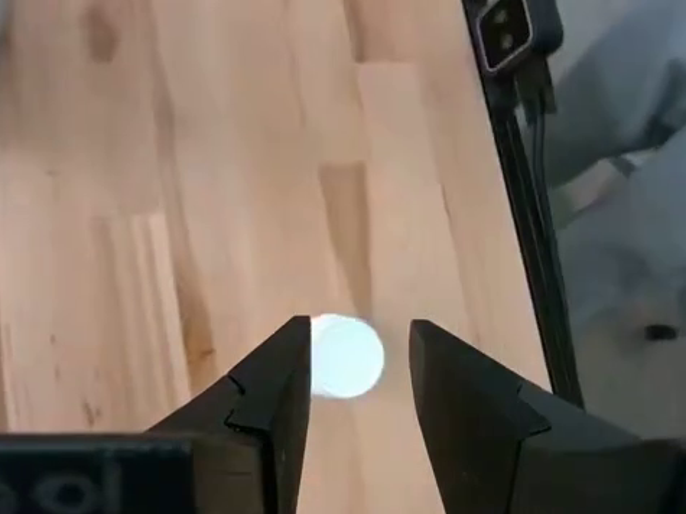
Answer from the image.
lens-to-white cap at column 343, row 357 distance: 0.22 m
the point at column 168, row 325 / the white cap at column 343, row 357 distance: 0.11 m
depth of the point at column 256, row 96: 0.31 m
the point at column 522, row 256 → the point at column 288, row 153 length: 0.18 m
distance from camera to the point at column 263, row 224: 0.29 m
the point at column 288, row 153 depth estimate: 0.31 m
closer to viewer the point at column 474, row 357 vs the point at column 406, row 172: the point at column 474, row 357
